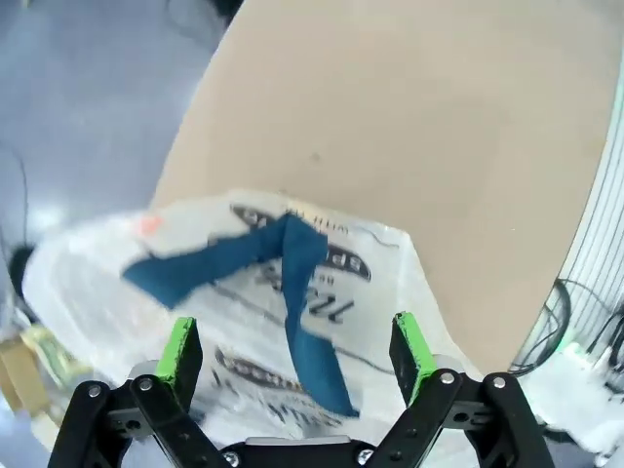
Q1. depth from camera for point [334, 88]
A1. 0.437 metres

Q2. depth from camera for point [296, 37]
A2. 0.429 metres

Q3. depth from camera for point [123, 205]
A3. 1.385 metres

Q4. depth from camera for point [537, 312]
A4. 0.463 metres

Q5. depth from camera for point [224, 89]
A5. 0.445 metres

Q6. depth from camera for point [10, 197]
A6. 1.420 metres

